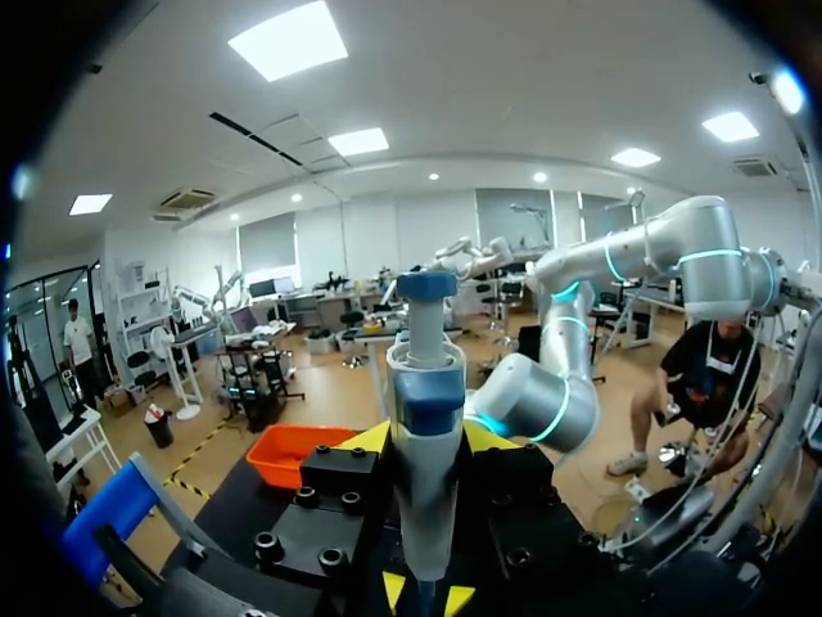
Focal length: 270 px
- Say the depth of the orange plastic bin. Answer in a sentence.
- I'd estimate 0.578 m.
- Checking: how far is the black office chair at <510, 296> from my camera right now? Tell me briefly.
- Roughly 3.659 m.
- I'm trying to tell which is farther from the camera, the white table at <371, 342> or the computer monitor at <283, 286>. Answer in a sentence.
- The computer monitor is the farther one.
